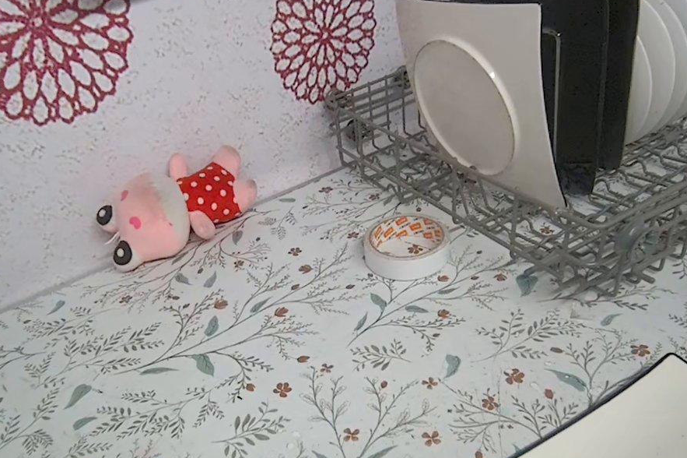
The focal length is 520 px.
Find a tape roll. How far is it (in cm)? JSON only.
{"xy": [405, 248], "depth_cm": 57.1}
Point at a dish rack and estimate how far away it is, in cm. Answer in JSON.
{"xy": [618, 239], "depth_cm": 46.0}
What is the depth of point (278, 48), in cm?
72.2
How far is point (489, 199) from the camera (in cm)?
65.0
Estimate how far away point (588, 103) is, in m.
0.54
